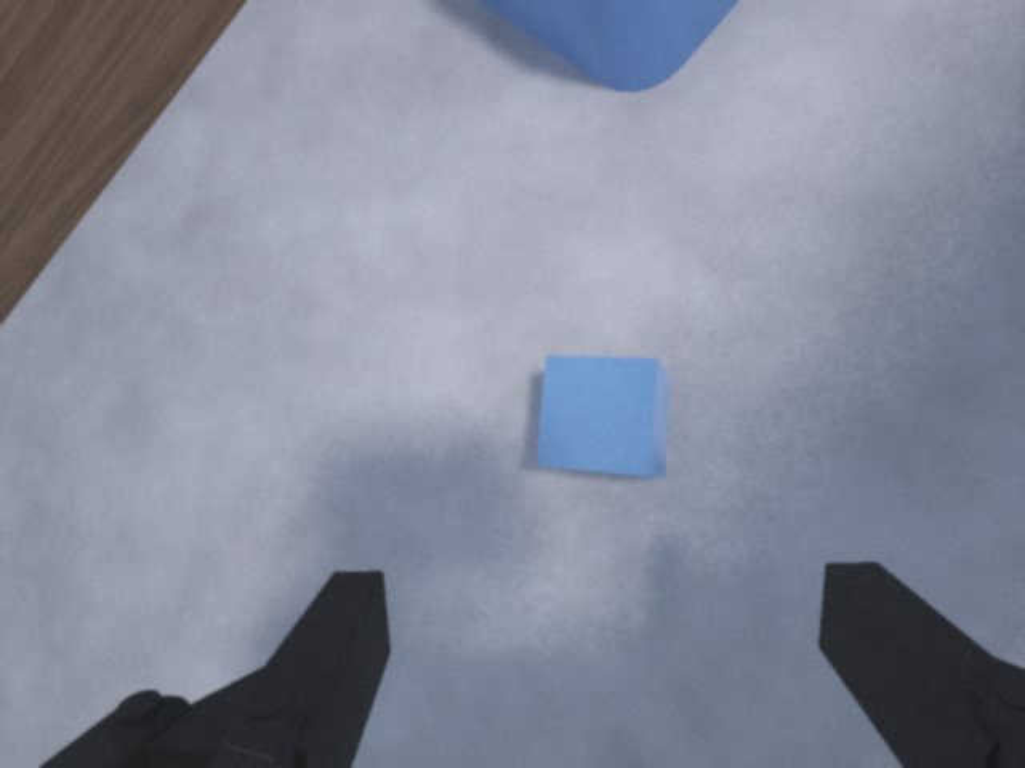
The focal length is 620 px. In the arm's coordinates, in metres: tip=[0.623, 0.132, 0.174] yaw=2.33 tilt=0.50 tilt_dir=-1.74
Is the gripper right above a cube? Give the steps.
Cube: pixel (604, 415)
Spot straight below the gripper: (678, 543)
Offset right in the image ≈ -0.017 m
Offset up in the image ≈ 0.043 m
Image right, in the arm's axes = (cos(yaw), sin(yaw)) = (cos(2.33), sin(2.33)) = (-0.688, 0.725)
Image up, in the arm's axes = (-sin(yaw), cos(yaw)) = (-0.725, -0.688)
Move = offset right × image right + offset up × image up = -0.017 × (-0.688, 0.725) + 0.043 × (-0.725, -0.688) = (-0.019, -0.042) m
Goal = tip + move = (0.623, 0.132) + (-0.019, -0.042) = (0.604, 0.090) m
Distance to move = √((-0.019)² + (-0.042)²) = 0.046 m
Lined up (within 0.02 m)? 0.046 ≥ 0.02, so no
